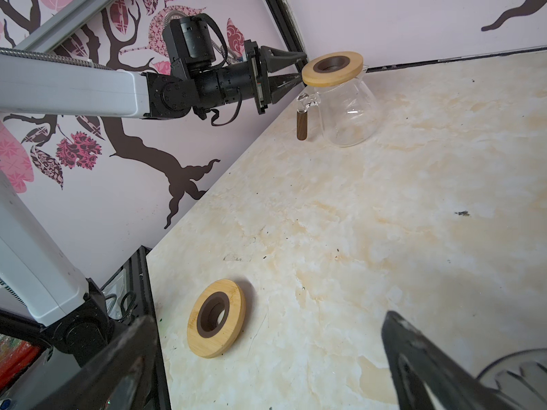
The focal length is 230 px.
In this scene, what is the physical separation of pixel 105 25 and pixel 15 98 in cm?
36.3

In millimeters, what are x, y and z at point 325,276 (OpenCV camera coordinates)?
(69, 88, 311)

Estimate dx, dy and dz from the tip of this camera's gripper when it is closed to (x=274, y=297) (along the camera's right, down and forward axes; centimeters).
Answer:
(0.4, 7.6, 23.8)

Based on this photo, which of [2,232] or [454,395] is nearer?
[454,395]

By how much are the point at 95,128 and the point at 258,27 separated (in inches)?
20.01

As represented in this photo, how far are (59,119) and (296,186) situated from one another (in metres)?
0.538

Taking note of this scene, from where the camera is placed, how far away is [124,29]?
0.495 meters

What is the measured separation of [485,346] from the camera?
20.0 cm

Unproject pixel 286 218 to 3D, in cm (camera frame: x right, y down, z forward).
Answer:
(2.3, 2.2, 41.5)

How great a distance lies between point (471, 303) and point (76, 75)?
1.587ft

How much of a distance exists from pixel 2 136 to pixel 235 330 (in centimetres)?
59.8

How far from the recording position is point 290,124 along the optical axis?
2.055 feet

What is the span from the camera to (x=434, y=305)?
234 mm

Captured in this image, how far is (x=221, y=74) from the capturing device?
37.2 cm

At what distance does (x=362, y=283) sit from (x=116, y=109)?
1.246ft

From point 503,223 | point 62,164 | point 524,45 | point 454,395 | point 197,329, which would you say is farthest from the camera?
point 62,164

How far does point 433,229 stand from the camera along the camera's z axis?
27.5 centimetres

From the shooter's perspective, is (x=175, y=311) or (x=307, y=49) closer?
(x=175, y=311)

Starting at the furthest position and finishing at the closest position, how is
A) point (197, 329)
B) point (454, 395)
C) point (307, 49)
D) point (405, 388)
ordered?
point (307, 49) → point (197, 329) → point (405, 388) → point (454, 395)

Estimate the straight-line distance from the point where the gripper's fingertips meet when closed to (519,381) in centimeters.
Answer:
14.4

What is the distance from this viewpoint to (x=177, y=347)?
0.374 meters

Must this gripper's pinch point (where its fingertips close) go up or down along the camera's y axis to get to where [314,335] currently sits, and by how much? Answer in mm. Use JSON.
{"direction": "down", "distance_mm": 96}

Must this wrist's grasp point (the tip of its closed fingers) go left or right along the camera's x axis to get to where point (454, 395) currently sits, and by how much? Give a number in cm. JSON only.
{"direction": "right", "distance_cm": 5.0}

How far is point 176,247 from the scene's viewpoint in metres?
0.557

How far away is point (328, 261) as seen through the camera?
1.058 ft

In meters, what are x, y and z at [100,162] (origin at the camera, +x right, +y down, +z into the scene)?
(-0.429, -0.100, 0.552)

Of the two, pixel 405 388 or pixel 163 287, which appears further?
pixel 163 287
